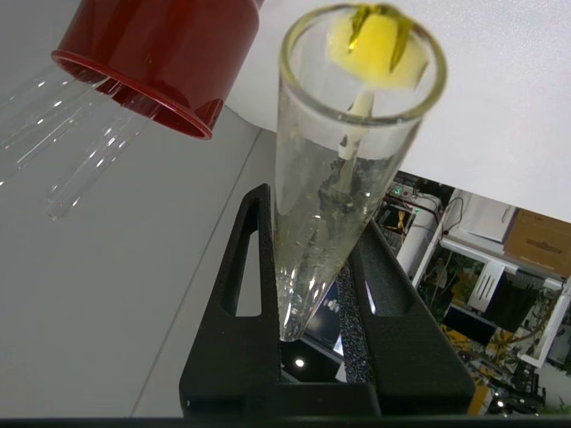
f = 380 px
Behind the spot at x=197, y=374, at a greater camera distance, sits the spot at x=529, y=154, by 0.199 m.
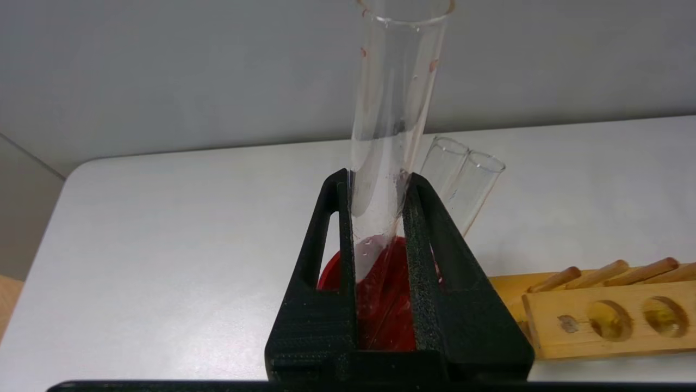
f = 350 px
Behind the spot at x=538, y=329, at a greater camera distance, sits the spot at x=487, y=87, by 0.138 m.
